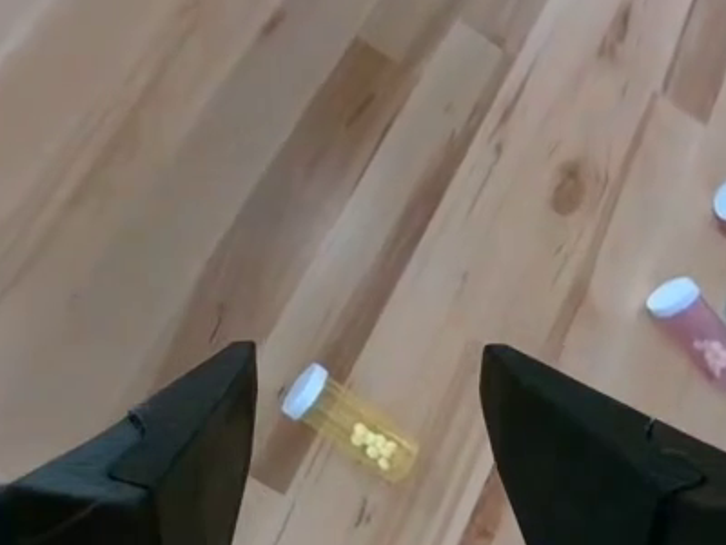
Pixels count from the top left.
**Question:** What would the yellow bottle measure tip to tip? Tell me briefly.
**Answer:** The object referred to as the yellow bottle is roughly 0.07 m long.

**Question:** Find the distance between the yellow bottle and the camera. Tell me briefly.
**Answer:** The distance between the lens and the yellow bottle is 0.28 m.

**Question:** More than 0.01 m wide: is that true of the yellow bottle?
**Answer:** yes

